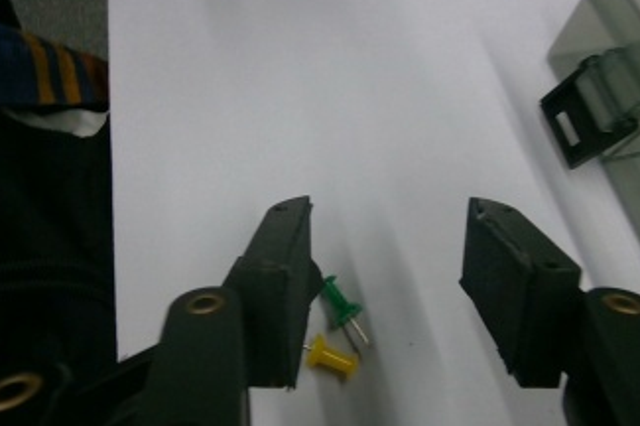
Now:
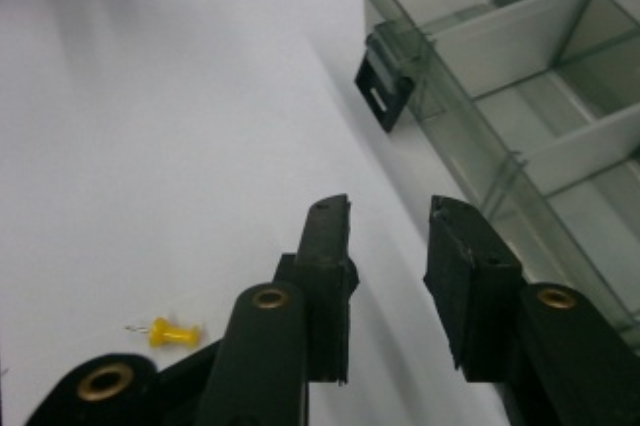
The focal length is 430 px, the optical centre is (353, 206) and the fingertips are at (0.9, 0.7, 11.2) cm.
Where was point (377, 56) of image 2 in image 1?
[595, 84]
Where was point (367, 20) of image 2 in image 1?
[572, 32]
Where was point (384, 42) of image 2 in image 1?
[614, 70]
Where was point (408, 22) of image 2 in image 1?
out of view
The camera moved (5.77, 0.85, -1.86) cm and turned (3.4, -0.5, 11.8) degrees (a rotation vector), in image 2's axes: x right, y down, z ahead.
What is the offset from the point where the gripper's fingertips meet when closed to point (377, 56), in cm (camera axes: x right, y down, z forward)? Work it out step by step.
Same point in image 1: (595, 84)
Lens distortion: small
Without the rotation = (595, 84) rotated by (-3.4, 0.5, -11.8) degrees = (568, 64)
Disparity in x = 568 - 377 = 191 px
Pixels from centre = 568 - 353 = 215 px
Depth = (focal length × move right - pixels from centre × move ahead) / disparity = (430 × 5.77 - 215 × (-1.86)) / 191 = (2481.1 - (-399.9)) / 191 = 2881 / 191 = 15.1 cm
Right of the camera = (x - centre x) × depth / focal length = (377 - 353) × 15.1 / 430 = 0.8 cm
Down from the camera = (y - centre y) × depth / focal length = (56 - 206) × 15.1 / 430 = -5.3 cm
Offset = (right, down, depth) - fingertips = (0.8, -5.3, 15.1) - (0.9, 0.7, 11.2) = (-0.1, -6.0, 3.9) cm
Would the fingertips close on that exact spot? no
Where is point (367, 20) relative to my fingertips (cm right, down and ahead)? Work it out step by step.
Same point in image 1: (572, 32)
Lens distortion: small
Without the rotation = (572, 32) rotated by (-3.4, 0.5, -11.8) degrees = (534, 20)
Disparity in x = 534 - 367 = 167 px
Pixels from centre = 534 - 353 = 181 px
Depth = (focal length × move right - pixels from centre × move ahead) / disparity = (430 × 5.77 - 181 × (-1.86)) / 167 = (2481.1 - (-336.66)) / 167 = 2817.76 / 167 = 16.9 cm
Right of the camera = (x - centre x) × depth / focal length = (367 - 353) × 16.9 / 430 = 0.6 cm
Down from the camera = (y - centre y) × depth / focal length = (20 - 206) × 16.9 / 430 = -7.3 cm
Offset = (right, down, depth) - fingertips = (0.6, -7.3, 16.9) - (0.9, 0.7, 11.2) = (-0.3, -8.0, 5.7) cm
Would the fingertips close on that exact spot? no
